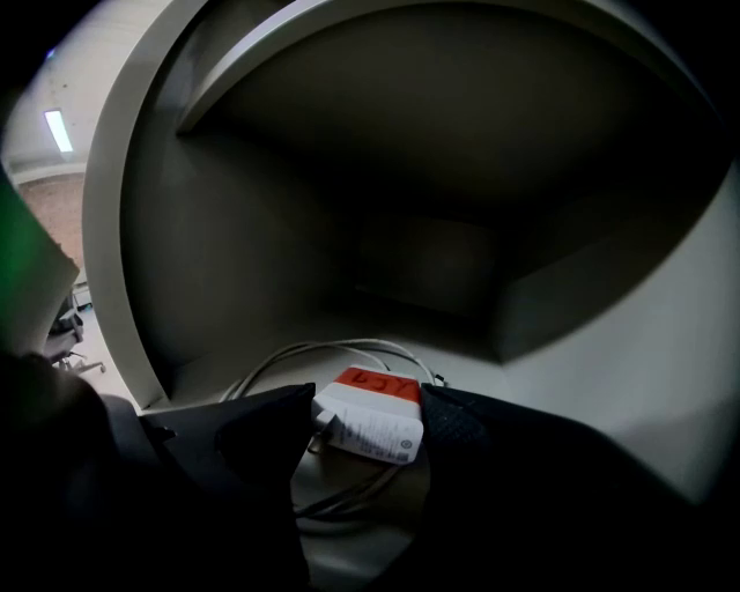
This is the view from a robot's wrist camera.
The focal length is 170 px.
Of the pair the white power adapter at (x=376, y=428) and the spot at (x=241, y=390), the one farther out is the spot at (x=241, y=390).
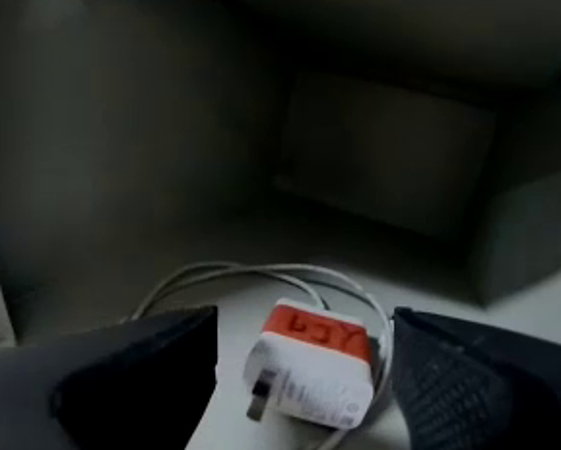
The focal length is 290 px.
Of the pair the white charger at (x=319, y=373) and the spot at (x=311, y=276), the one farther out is the spot at (x=311, y=276).
